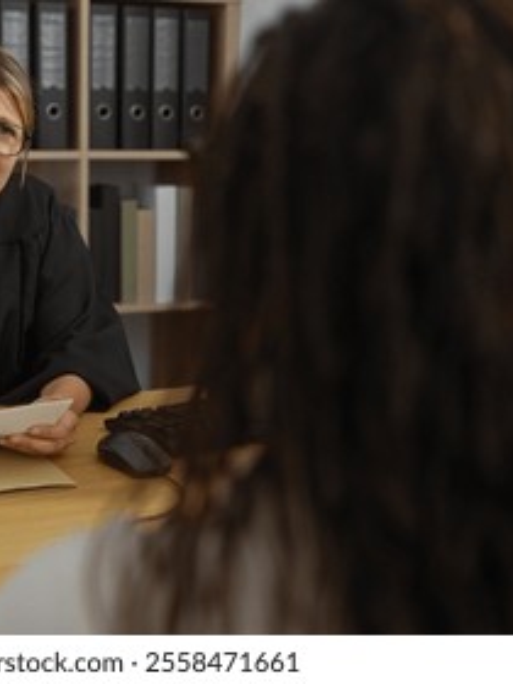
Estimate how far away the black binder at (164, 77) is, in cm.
256.2
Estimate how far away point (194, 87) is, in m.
2.584
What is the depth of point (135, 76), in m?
2.535
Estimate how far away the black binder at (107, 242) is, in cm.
259.8
